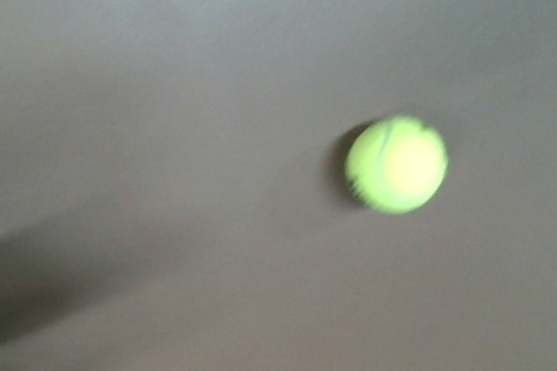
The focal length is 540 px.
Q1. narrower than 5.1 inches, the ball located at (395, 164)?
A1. yes

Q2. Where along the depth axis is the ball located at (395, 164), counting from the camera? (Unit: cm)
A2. 36.8 centimeters

